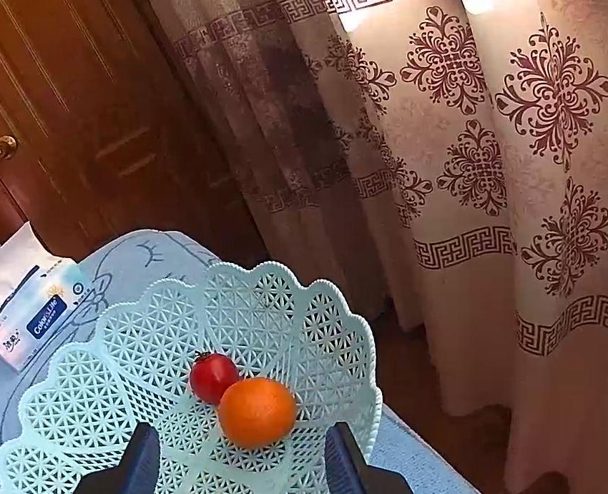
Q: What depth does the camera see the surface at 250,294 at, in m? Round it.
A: Around 0.26 meters.
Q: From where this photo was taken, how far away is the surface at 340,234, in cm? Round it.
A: Close to 102 centimeters.
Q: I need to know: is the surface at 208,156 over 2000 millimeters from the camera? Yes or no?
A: no
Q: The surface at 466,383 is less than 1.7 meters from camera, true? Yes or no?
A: yes
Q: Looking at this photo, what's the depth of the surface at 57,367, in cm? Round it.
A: It's about 24 centimeters away.
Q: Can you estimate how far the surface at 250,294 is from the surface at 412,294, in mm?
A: It comes to 831 millimeters.
